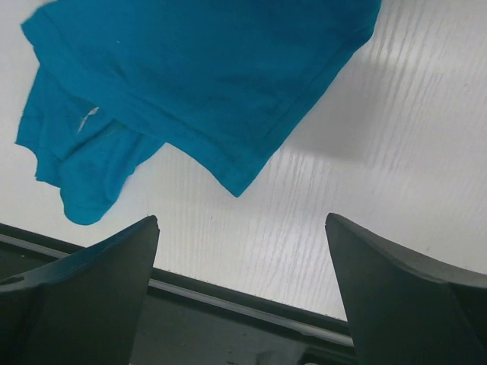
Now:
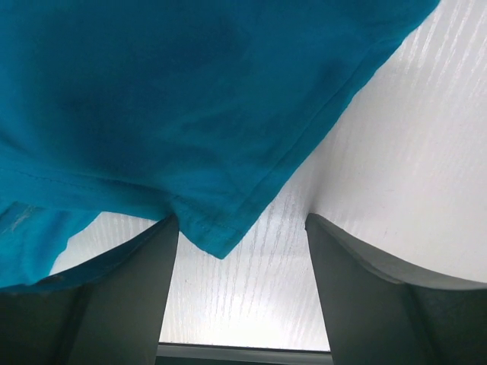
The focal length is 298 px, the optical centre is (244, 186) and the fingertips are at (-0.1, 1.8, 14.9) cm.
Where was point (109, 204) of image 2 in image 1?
[166, 133]
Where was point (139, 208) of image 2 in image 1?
[185, 143]
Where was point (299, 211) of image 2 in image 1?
[301, 164]
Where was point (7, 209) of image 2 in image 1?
[108, 124]
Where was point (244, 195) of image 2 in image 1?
[256, 142]
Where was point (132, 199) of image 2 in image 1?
[181, 133]
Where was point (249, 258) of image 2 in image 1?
[261, 203]
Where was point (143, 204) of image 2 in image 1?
[188, 140]
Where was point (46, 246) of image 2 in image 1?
[121, 169]
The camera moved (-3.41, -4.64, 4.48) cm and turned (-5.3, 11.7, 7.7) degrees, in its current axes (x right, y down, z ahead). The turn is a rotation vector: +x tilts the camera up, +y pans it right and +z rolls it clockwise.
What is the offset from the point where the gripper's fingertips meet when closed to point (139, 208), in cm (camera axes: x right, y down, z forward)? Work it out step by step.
In image 1: (185, 143)
Lens distortion: small
Without the rotation = (185, 143) rotated by (5.3, -11.7, -7.7) degrees = (109, 124)
Disparity in y = 124 - 208 = -84 px
Pixels from centre = 124 - 186 = -62 px
Depth = (focal length · move down - pixels from centre · move ahead) / disparity = (298 · (-4.64) - (-62) · 4.48) / (-84) = (-1382.72 - (-277.76)) / (-84) = -1104.96 / (-84) = 13.2 cm
Right of the camera = (x - centre x) · depth / focal length = (139 - 244) · 13.2 / 298 = -4.7 cm
Down from the camera = (y - centre y) · depth / focal length = (208 - 186) · 13.2 / 298 = 1.0 cm
From the fingertips = (right, down, depth) - fingertips = (-4.7, 1.0, 13.2) - (-0.1, 1.8, 14.9) = (-4.6, -0.8, -1.7) cm
If I closed now, would that point be between the fingertips? no
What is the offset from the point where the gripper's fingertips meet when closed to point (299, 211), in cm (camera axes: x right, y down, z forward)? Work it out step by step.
In image 1: (301, 164)
Lens distortion: small
Without the rotation = (301, 164) rotated by (5.3, -11.7, -7.7) degrees = (235, 133)
Disparity in y = 133 - 211 = -78 px
Pixels from centre = 133 - 186 = -53 px
Depth = (focal length · move down - pixels from centre · move ahead) / disparity = (298 · (-4.64) - (-53) · 4.48) / (-78) = (-1382.72 - (-237.44)) / (-78) = -1145.28 / (-78) = 14.7 cm
Right of the camera = (x - centre x) · depth / focal length = (299 - 244) · 14.7 / 298 = 2.7 cm
Down from the camera = (y - centre y) · depth / focal length = (211 - 186) · 14.7 / 298 = 1.2 cm
From the fingertips = (right, down, depth) - fingertips = (2.7, 1.2, 14.7) - (-0.1, 1.8, 14.9) = (2.8, -0.6, -0.2) cm
If I closed now, would that point be between the fingertips? maybe
